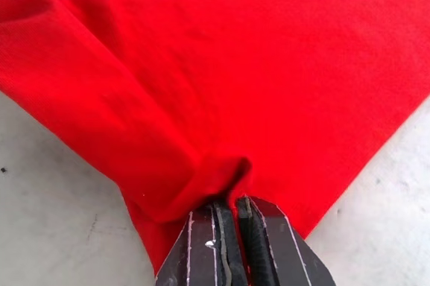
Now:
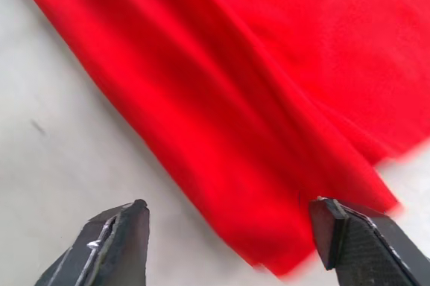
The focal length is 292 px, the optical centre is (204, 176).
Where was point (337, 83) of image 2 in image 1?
[332, 97]
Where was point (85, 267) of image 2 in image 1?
on the gripper
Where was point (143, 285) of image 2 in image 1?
on the gripper
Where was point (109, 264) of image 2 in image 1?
on the gripper
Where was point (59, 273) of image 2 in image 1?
on the gripper
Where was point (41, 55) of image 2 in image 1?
hidden
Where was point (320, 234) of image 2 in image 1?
on the gripper
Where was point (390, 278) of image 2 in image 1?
on the gripper
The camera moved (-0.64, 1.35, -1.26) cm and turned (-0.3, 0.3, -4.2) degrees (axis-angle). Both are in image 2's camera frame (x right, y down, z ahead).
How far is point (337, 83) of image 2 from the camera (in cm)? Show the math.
Same point in image 1: (332, 97)
Lens distortion: small
Corrected for the turn = (332, 97) rotated by (0.3, -0.3, 4.2) degrees = (336, 105)
Disparity in y = 105 - 83 = 22 px
Pixels from centre = 105 - 176 = -71 px
Depth = (focal length * move down - pixels from centre * move ahead) / disparity = (292 * 1.35 - (-71) * (-1.26)) / 22 = (394.2 - 89.46) / 22 = 304.74 / 22 = 13.9 cm
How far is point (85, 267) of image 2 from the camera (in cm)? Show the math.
Same point in image 1: it moves with the camera, so can't triangulate
Depth by eye ≈ 6.2 cm
